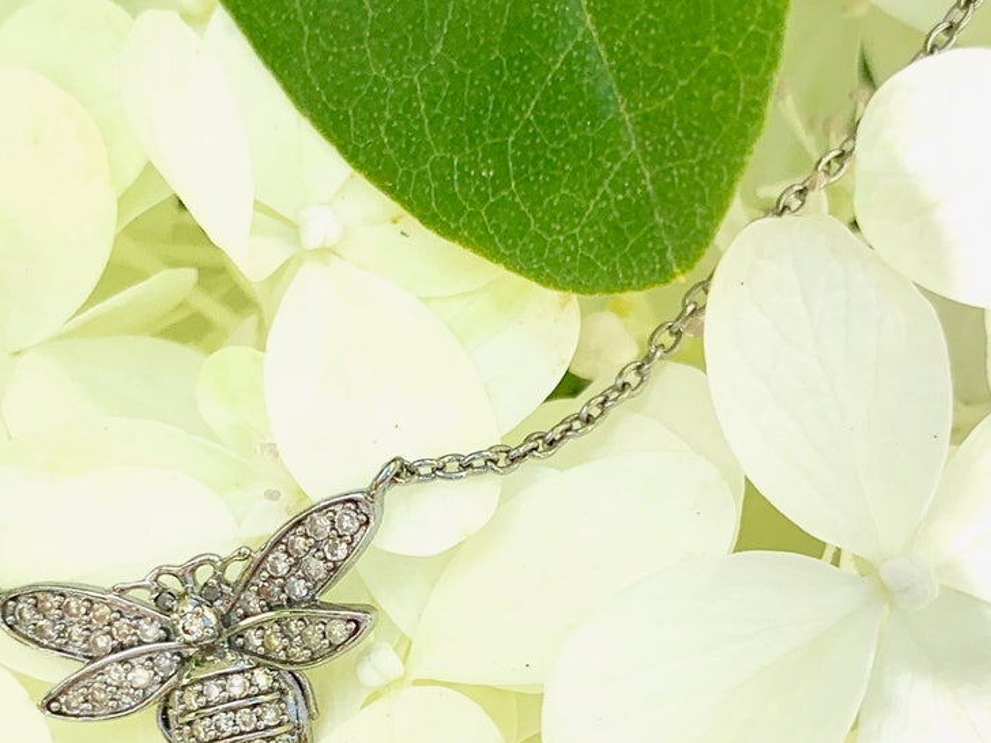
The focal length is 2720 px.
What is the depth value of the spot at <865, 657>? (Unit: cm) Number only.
11.9

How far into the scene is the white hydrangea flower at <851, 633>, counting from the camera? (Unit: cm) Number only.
11.9

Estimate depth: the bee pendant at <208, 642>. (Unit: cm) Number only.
13.3

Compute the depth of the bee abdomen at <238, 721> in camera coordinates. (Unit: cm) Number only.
13.0

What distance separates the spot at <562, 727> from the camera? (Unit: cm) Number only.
11.7

